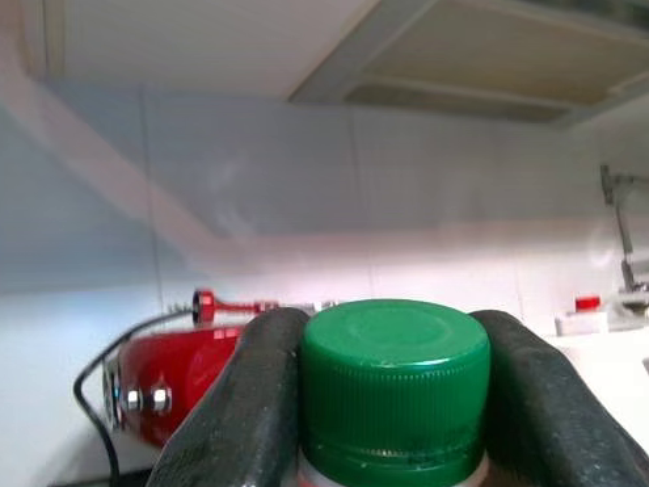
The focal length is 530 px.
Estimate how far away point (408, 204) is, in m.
0.805
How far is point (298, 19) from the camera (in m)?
0.521
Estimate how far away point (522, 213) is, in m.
0.912
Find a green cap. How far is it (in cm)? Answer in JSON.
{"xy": [393, 369], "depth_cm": 6.5}
